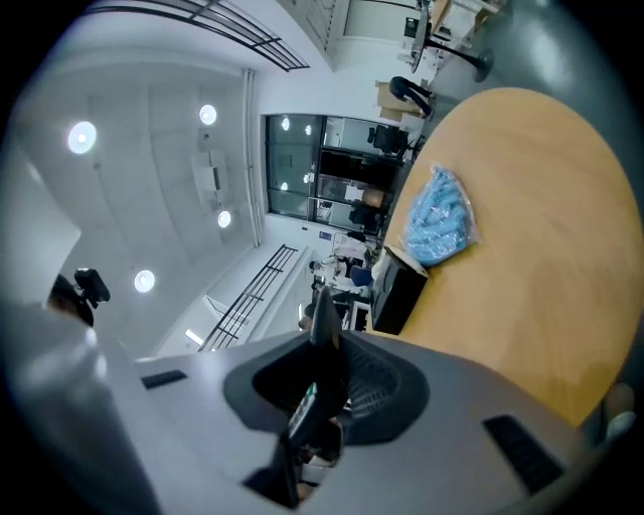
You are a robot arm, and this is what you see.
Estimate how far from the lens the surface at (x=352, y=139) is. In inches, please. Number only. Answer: 134.7
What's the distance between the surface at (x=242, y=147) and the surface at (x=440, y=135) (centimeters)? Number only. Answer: 513.6
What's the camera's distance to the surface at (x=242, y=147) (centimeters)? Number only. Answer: 358.8
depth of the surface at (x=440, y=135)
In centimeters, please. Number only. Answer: 34.7
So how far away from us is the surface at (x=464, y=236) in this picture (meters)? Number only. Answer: 0.201
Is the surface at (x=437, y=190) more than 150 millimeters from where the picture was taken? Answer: yes
